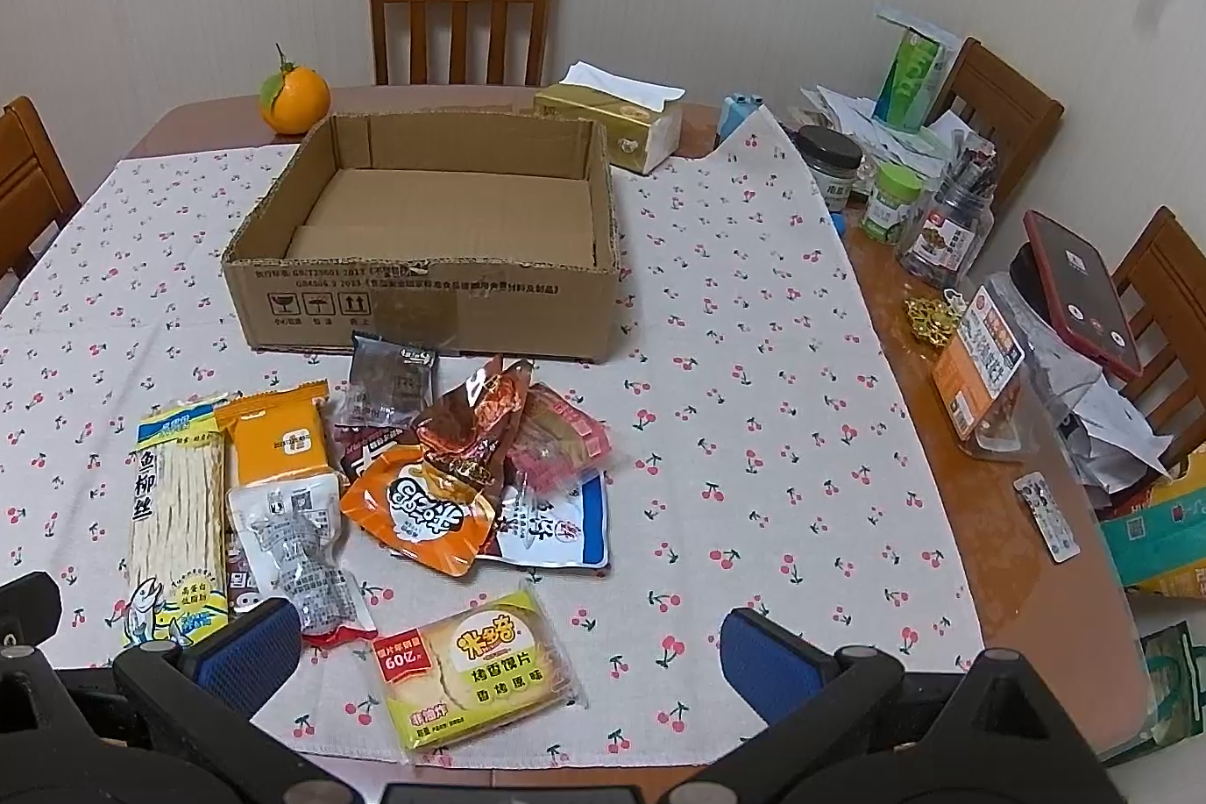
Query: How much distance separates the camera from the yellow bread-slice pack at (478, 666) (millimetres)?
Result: about 292 millimetres
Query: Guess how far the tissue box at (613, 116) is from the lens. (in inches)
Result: about 22.6 inches
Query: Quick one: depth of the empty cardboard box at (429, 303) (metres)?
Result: about 0.400 metres
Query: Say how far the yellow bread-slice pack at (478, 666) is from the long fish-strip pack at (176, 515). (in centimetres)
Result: about 19.6 centimetres
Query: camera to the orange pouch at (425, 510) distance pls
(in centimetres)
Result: about 34.9 centimetres
